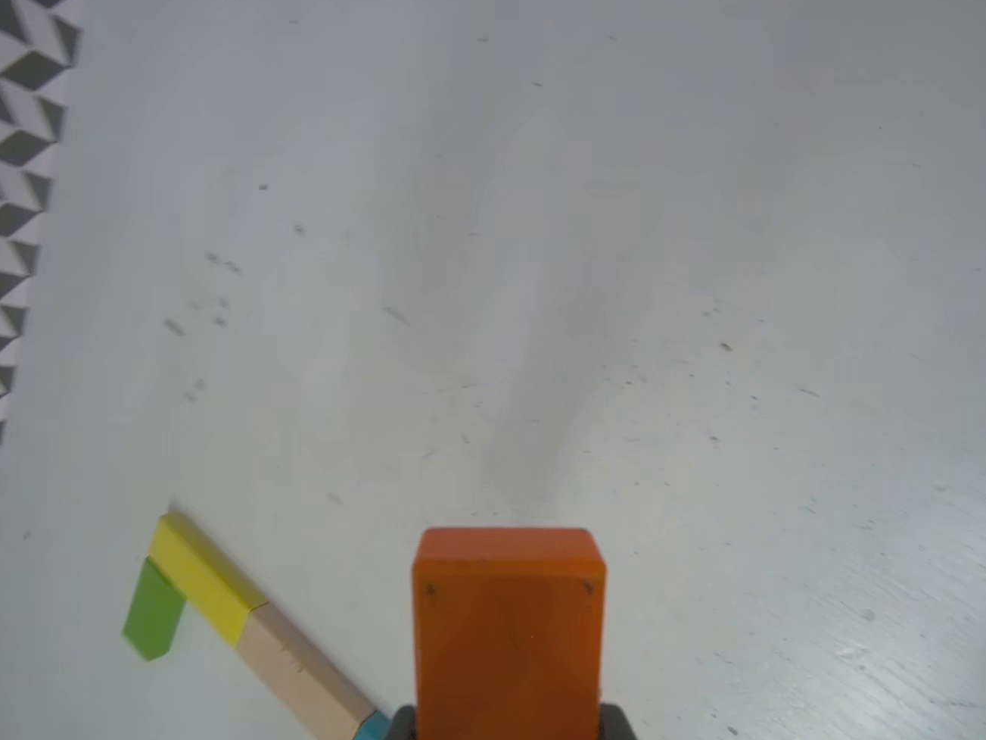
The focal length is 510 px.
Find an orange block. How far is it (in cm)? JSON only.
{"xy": [504, 588], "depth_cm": 7.4}
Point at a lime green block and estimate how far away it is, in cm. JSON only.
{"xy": [156, 607], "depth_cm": 31.4}
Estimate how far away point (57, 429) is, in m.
0.37
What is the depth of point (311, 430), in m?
0.27
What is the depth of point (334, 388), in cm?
25.9
